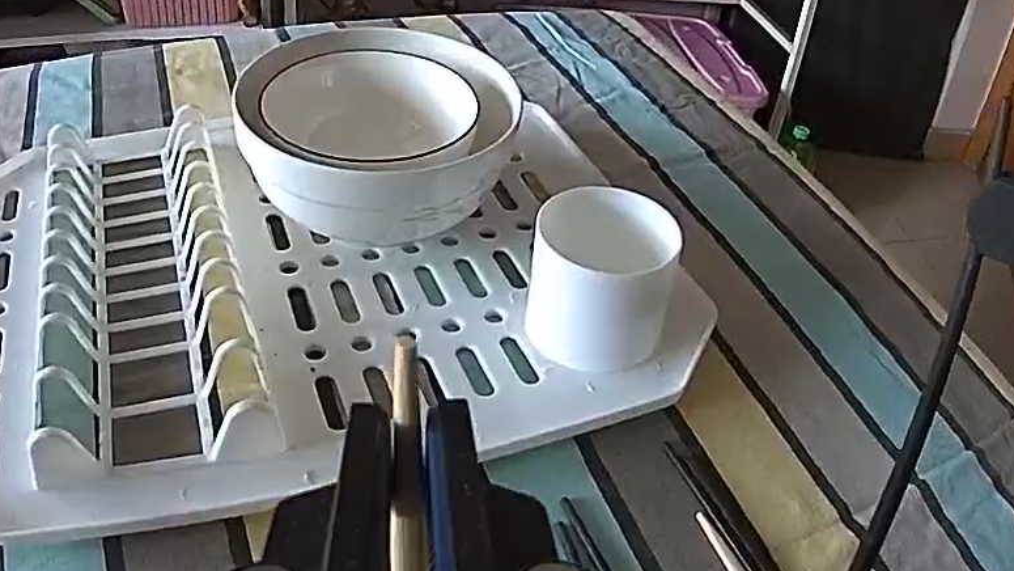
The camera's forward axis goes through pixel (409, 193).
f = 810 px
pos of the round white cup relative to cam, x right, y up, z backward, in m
(0.085, -0.027, -0.333)
